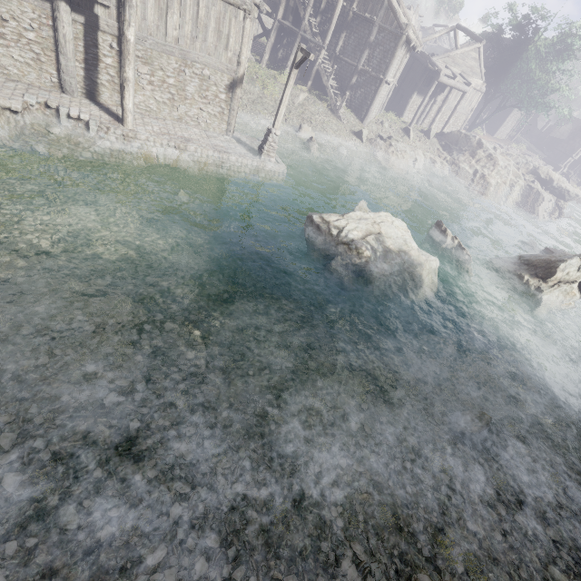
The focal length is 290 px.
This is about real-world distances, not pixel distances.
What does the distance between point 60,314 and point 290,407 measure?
5.90 metres

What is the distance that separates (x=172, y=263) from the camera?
30.7ft

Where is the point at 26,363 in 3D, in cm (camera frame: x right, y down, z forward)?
(-534, 148, 588)

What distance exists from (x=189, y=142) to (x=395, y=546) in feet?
51.6

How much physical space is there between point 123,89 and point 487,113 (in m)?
53.8

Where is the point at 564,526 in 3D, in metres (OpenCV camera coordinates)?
(6.06, 5.24, 6.43)

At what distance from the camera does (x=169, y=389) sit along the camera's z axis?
6.39 meters

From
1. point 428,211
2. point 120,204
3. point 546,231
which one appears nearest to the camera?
point 120,204

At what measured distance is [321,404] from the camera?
7203mm

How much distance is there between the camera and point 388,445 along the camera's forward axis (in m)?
6.90

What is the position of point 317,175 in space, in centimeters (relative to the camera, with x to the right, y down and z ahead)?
(170, -729, 1844)

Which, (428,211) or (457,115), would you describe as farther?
(457,115)

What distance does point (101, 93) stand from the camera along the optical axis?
504 inches

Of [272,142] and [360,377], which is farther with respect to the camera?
[272,142]

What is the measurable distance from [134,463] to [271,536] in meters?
2.69

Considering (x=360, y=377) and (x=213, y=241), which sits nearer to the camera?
(x=360, y=377)

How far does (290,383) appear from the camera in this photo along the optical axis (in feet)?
24.6

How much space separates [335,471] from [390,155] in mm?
24867

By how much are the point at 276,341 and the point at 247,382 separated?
1.64 metres

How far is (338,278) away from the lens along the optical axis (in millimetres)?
11562

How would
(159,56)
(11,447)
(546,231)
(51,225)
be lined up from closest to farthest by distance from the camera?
1. (11,447)
2. (51,225)
3. (159,56)
4. (546,231)

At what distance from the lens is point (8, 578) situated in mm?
3771

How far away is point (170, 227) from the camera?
34.8 ft
